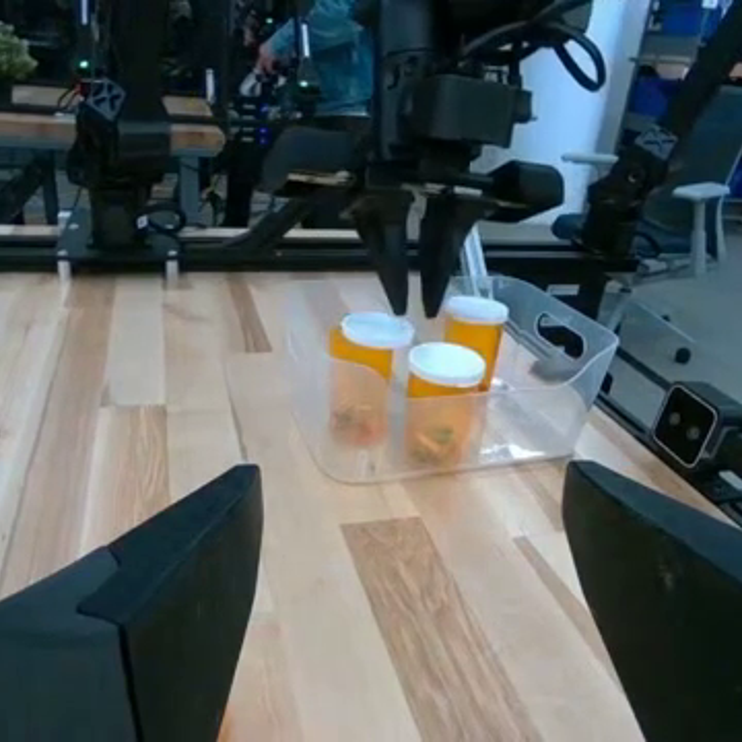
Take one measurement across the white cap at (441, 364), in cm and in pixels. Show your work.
True size ≈ 4.6 cm
Edge pixels: (409, 364), (485, 364)
Apparent size = 485 - 409 = 76 px
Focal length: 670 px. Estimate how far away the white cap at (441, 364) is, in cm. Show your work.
Depth = focal length * true size / apparent size = 670 * 4.6 / 76 = 40.6 cm
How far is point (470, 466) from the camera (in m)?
0.42
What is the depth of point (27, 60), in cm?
231.5
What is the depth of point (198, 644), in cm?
7.7
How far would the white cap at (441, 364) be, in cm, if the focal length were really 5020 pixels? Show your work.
Depth = focal length * true size / apparent size = 5020 * 4.6 / 76 = 303.8 cm
